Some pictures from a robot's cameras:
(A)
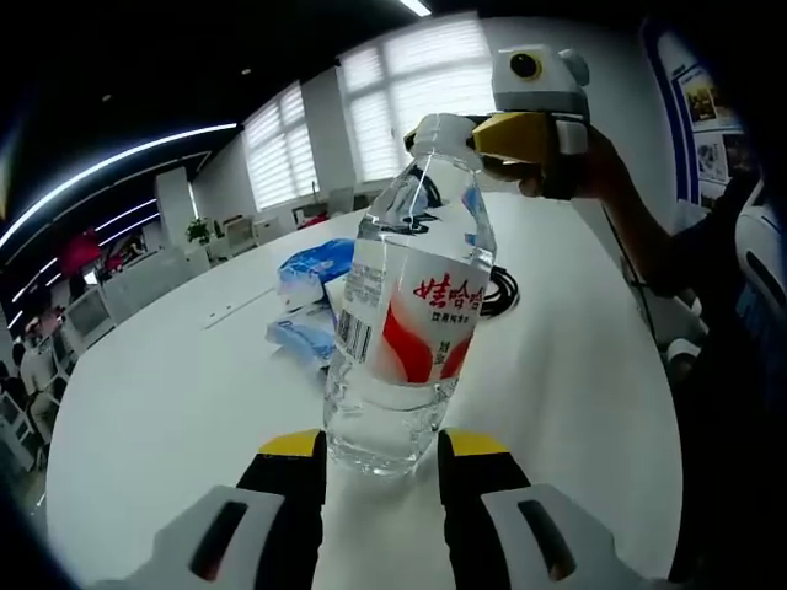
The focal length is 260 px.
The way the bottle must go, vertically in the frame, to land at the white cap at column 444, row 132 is up.
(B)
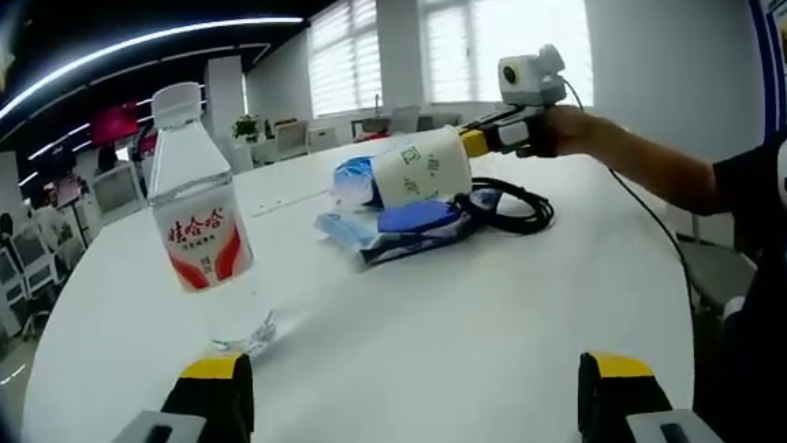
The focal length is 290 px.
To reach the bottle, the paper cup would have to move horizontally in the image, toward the left.
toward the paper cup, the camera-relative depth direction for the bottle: farther
